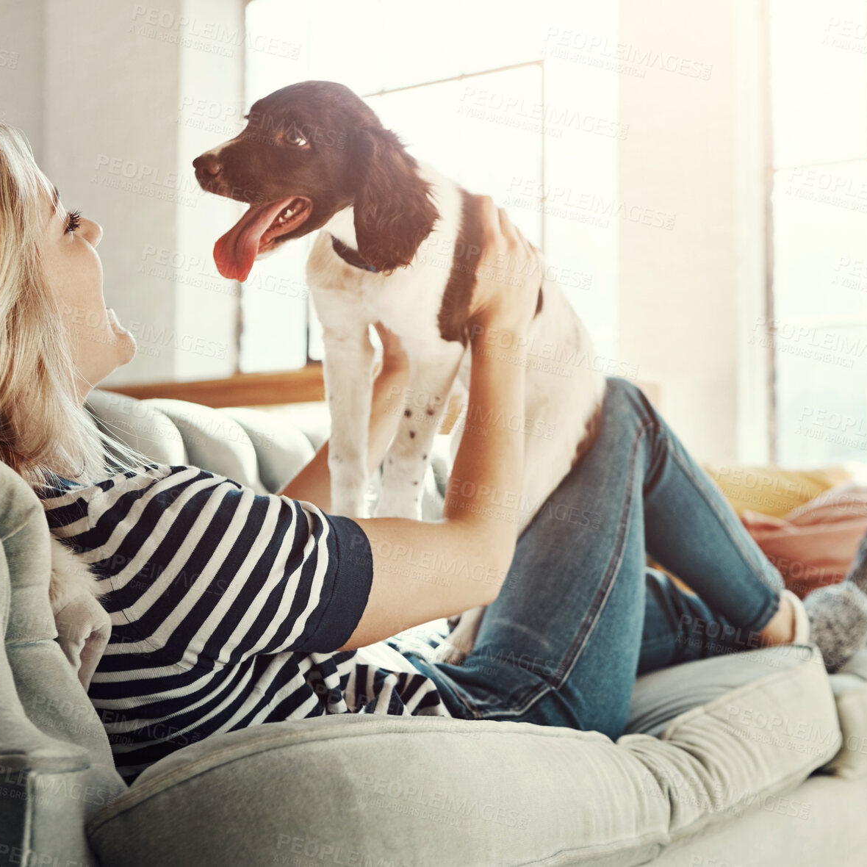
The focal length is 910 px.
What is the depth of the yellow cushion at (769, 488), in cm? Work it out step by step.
Edges: (708, 472), (849, 474)
Actual span ≈ 31.2 cm
Span in the image = √((849 - 708)² + (474 - 472)²) = 141 px
Depth = focal length · actual span / span in the image = 910 · 31.2 / 141 = 201.4 cm
